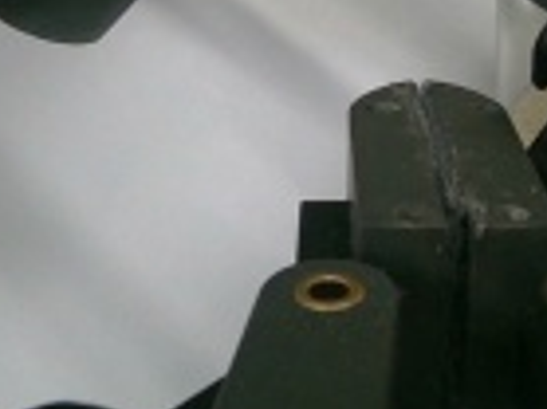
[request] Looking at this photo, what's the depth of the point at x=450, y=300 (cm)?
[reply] about 7.6 cm
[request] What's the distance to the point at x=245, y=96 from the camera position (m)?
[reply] about 0.189 m
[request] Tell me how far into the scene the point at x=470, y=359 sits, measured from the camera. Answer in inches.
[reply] about 3.0 in
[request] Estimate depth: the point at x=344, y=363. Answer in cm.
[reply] about 6.2 cm
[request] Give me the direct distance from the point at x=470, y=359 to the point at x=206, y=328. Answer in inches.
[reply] about 3.9 in
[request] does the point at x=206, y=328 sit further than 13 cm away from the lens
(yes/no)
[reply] yes
